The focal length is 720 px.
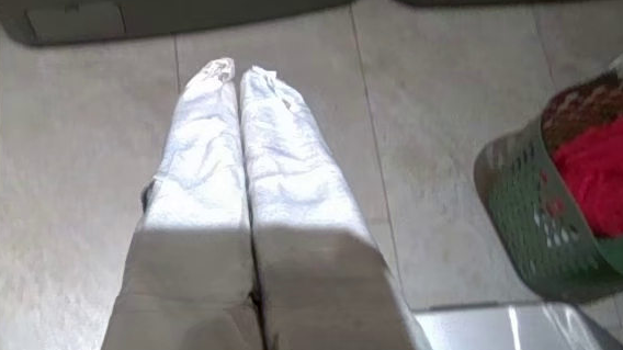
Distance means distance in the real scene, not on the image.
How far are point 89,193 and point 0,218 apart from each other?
0.159m

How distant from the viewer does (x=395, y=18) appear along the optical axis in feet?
4.540

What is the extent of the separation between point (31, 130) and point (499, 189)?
2.605ft

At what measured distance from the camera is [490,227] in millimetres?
1282

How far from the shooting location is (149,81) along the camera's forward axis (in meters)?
1.289

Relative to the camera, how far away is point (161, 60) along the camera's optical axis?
130.4 cm

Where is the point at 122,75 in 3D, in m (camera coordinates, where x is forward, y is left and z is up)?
(1.285, 0.346, 0.183)

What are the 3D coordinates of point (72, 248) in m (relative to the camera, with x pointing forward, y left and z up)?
(1.178, 0.401, -0.125)

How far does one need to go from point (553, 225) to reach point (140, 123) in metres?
0.675

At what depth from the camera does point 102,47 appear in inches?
51.03

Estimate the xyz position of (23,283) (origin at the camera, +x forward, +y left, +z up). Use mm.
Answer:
(1148, 477, -183)

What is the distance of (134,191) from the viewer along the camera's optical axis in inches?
47.15

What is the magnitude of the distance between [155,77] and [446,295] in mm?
621

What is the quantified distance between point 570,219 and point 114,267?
664 mm

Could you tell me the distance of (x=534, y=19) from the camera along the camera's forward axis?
1.415 metres

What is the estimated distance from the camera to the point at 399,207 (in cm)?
127.5

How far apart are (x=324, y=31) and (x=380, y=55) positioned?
0.111 metres

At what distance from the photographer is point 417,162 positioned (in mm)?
1303
